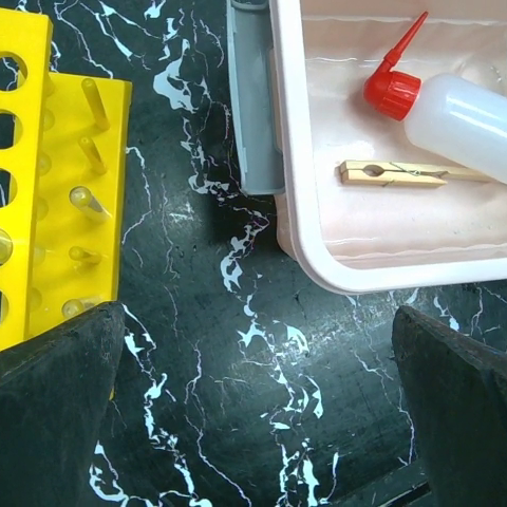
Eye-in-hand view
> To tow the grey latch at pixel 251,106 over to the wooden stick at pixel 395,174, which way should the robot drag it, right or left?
right
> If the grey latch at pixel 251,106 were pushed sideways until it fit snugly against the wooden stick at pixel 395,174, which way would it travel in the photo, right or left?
right
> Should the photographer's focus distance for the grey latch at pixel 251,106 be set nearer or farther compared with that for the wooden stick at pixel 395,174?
nearer
